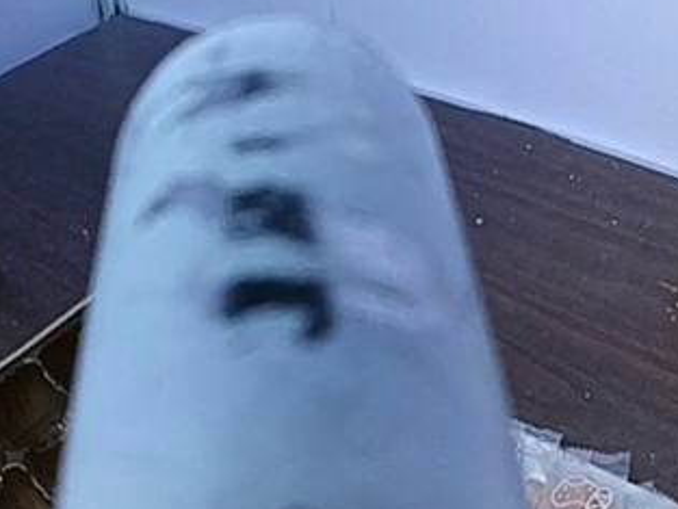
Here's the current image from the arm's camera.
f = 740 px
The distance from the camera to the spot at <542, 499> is 31cm.
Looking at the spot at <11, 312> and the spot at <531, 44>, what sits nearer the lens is the spot at <11, 312>.
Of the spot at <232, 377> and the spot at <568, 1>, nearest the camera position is the spot at <232, 377>.
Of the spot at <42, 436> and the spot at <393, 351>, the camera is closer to the spot at <393, 351>.
